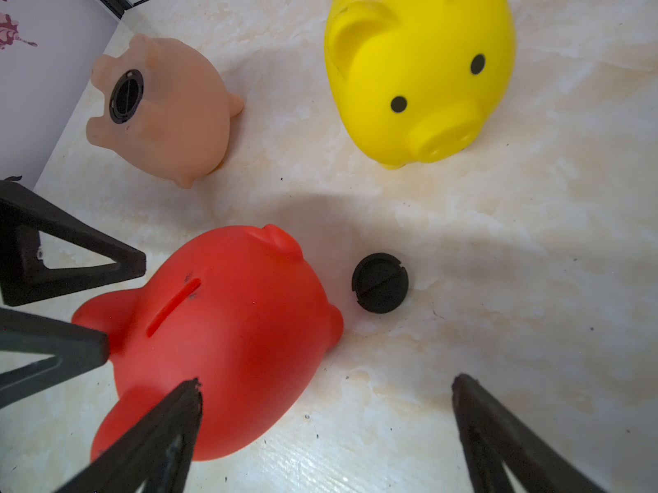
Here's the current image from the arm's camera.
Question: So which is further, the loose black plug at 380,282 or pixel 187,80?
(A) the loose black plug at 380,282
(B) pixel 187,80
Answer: B

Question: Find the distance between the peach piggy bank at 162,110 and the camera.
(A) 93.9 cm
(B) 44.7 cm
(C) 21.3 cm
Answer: C

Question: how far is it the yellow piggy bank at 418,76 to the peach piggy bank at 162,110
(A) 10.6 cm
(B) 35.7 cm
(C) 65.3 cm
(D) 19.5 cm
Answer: D

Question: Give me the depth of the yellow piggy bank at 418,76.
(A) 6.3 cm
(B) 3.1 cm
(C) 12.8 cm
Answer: C

